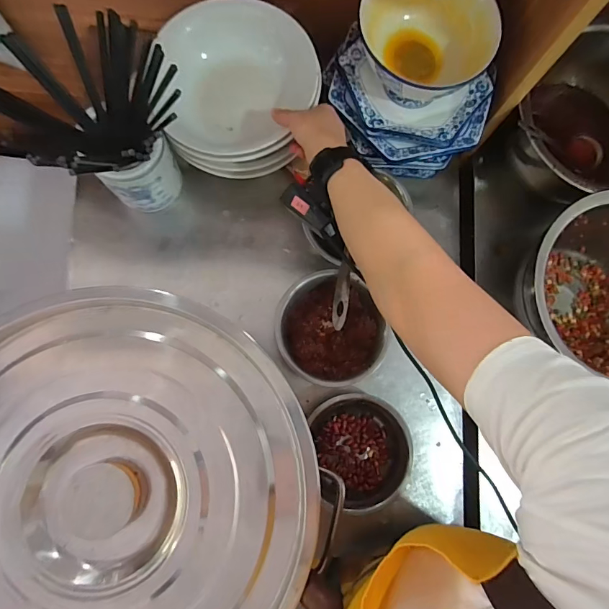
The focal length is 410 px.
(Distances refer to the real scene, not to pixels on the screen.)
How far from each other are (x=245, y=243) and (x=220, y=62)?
0.24 m

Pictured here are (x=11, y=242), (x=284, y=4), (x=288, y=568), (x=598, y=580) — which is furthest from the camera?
(x=11, y=242)

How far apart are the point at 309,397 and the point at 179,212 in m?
0.35

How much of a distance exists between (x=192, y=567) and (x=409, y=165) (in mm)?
543

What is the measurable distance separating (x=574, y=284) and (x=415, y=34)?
18.22 inches

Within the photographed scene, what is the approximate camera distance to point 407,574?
29.7 cm

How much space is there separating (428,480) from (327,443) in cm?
16.9

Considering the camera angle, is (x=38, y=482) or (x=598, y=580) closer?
(x=598, y=580)

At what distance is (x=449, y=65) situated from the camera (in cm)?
58.0

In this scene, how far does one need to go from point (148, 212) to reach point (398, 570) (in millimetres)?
568

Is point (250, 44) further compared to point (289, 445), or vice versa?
point (250, 44)

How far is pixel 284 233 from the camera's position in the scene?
0.66 metres

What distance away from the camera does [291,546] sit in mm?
340

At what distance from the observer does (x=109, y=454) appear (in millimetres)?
373

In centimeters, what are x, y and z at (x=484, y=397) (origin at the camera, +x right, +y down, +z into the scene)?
(11.9, 6.2, 25.7)

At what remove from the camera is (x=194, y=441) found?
14.18 inches

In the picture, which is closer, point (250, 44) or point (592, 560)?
point (592, 560)

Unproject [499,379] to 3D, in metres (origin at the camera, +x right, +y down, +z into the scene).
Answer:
(0.127, 0.049, 0.253)

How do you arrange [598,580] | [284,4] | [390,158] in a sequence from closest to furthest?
1. [598,580]
2. [390,158]
3. [284,4]

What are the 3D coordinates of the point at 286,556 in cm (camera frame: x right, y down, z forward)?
(-1.4, 21.5, 33.9)

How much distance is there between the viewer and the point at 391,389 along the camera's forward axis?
0.62 metres

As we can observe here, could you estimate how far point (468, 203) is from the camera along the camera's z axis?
2.222 ft

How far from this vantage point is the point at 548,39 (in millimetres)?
468
